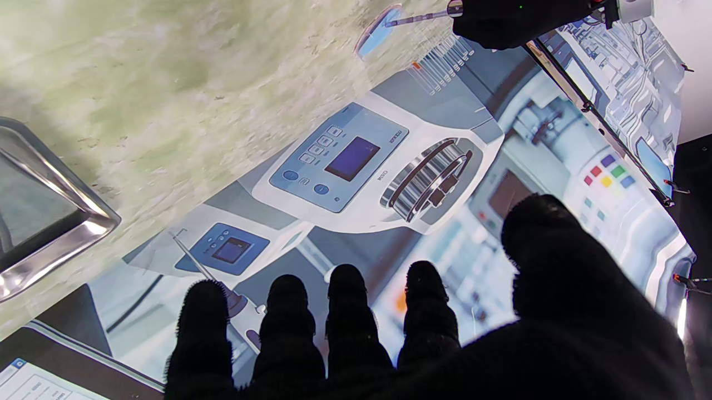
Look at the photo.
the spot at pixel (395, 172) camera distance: 73.7 cm
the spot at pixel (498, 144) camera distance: 92.7 cm
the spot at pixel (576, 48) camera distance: 146.5 cm
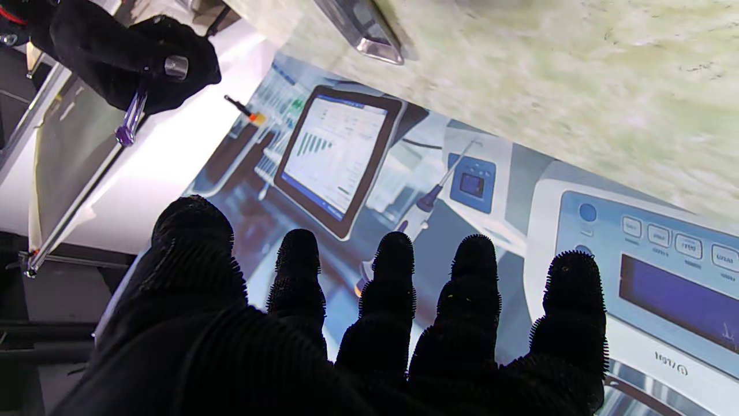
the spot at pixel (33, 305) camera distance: 251.4 cm
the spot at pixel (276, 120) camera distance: 105.2 cm
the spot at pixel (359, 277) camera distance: 66.9 cm
